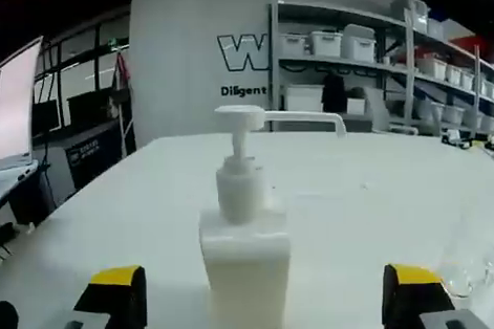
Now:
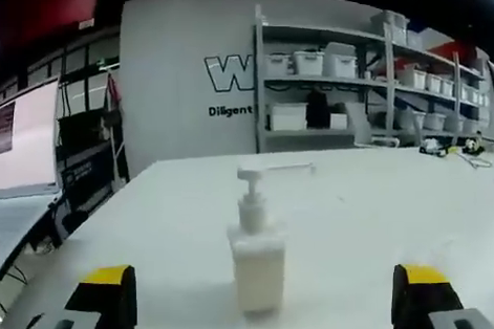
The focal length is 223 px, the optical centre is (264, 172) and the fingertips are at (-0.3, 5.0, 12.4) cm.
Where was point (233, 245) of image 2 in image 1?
[205, 241]
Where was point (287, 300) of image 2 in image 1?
[290, 318]
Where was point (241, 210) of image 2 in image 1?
[221, 182]
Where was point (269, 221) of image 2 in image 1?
[266, 204]
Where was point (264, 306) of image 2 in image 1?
out of view
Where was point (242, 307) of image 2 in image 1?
[225, 328]
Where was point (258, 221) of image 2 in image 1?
[248, 203]
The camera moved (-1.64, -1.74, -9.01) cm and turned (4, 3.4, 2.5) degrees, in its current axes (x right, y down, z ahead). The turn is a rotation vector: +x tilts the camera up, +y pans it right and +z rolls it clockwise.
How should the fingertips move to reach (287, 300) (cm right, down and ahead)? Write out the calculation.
Same point in image 1: (290, 318)
Lens distortion: large, but it mostly cancels out here
Corrected for the turn = (290, 318) rotated by (-4, -3.4, -2.5) degrees = (285, 339)
Shift in y = 339 - 300 = 39 px
Pixels from centre = 339 - 172 = 167 px
Depth = (focal length * move down - pixels from centre * move ahead) / shift = (223 * (-1.74) - 167 * (-9.01)) / 39 = (-388.02 - (-1504.67)) / 39 = 1116.65 / 39 = 28.6 cm
Right of the camera ~ 3.4 cm
Down from the camera ~ 18.6 cm
Offset = (right, down, depth) - fingertips = (3.4, 18.6, 28.6) - (-0.3, 5.0, 12.4) = (3.7, 13.6, 16.2) cm
Between the fingers? no
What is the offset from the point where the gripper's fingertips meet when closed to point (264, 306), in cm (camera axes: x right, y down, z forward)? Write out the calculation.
Same point in image 1: out of view, so can't triangulate
Depth ~ 25.2 cm
Right of the camera ~ 0.0 cm
Down from the camera ~ 17.4 cm
Offset = (right, down, depth) - fingertips = (0.0, 17.4, 25.2) - (-0.3, 5.0, 12.4) = (0.3, 12.4, 12.8) cm
Between the fingers? no
